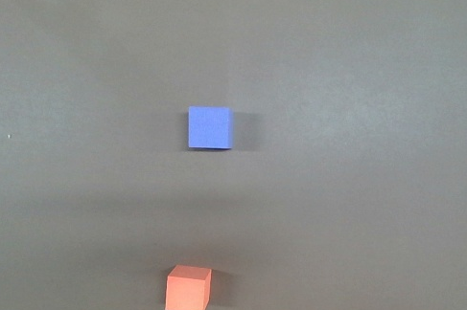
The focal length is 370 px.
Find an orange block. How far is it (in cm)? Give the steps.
Location: (188, 283)
Opposite edges: (167, 287), (209, 292)
Size in pixels = √((209 − 167)² + (292 − 287)²) = 42 px
Actual size ≈ 6.8 cm
Distance from the camera = focal length × actual size ÷ size in pixels = 370 × 6.8 ÷ 42 = 59.9 cm
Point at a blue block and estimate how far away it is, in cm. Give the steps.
Location: (209, 128)
Opposite edges: (189, 127), (231, 127)
Size in pixels = 231 − 189 = 42 px
Actual size ≈ 6.3 cm
Distance from the camera = focal length × actual size ÷ size in pixels = 370 × 6.3 ÷ 42 = 55.5 cm
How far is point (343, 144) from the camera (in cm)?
60.7
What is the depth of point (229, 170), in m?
0.62
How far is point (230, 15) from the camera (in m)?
0.58
